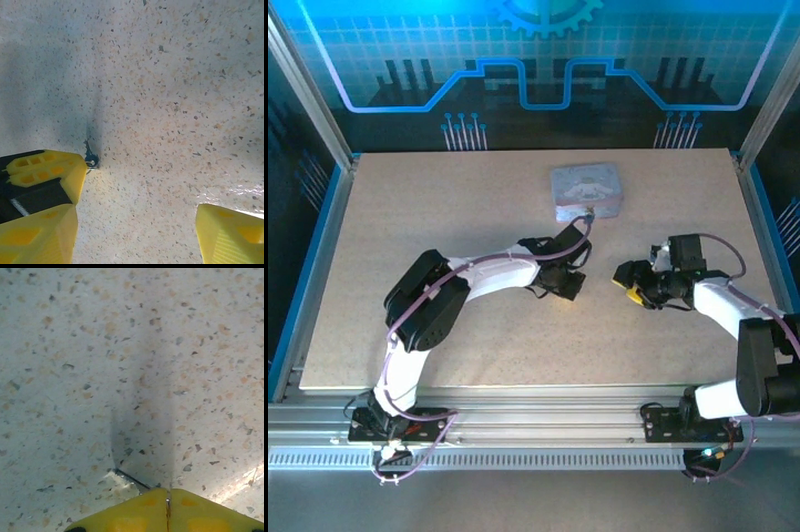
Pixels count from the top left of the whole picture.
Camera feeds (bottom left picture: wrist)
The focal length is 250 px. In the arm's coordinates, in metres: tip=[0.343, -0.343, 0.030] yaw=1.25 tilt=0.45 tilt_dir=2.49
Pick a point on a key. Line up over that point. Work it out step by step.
Key: at (128, 478)
Where the gripper would land: (162, 487)
Error right in the picture ≈ -0.015 m
Error up in the picture ≈ 0.004 m
Picture right, in the arm's axes = (cos(yaw), sin(yaw)) = (cos(1.25), sin(1.25)) = (0.315, 0.949)
Picture up, in the arm's axes = (-sin(yaw), cos(yaw)) = (-0.949, 0.315)
Move = error right · picture right + error up · picture up = -0.015 · (0.315, 0.949) + 0.004 · (-0.949, 0.315) = (-0.009, -0.013) m
New position = tip + move = (0.343, -0.343) + (-0.009, -0.013) = (0.334, -0.356) m
Distance to move = √((-0.009)² + (-0.013)²) = 0.016 m
Lined up already (within 0.02 m)? 0.016 < 0.02, so yes
